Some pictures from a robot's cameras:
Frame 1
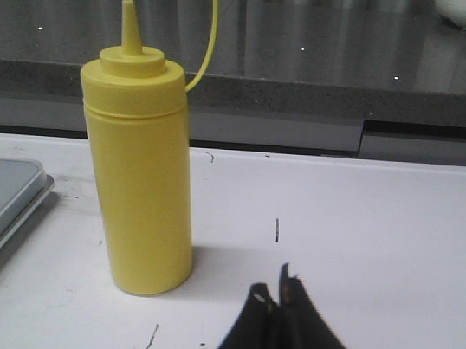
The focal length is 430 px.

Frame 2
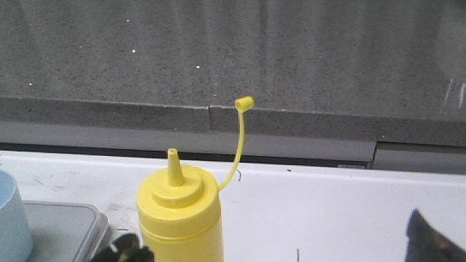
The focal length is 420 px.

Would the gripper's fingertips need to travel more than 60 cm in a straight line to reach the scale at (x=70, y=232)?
No.

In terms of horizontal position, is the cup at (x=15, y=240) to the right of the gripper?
No.

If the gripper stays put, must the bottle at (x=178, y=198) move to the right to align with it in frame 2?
Yes.

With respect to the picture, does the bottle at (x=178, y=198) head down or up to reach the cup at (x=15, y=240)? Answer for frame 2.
down

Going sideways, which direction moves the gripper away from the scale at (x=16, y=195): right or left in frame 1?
right

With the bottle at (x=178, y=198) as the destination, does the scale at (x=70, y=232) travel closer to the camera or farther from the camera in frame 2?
closer

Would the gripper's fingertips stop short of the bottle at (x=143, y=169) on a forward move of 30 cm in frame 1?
No.

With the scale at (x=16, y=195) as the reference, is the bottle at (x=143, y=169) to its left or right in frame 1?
right

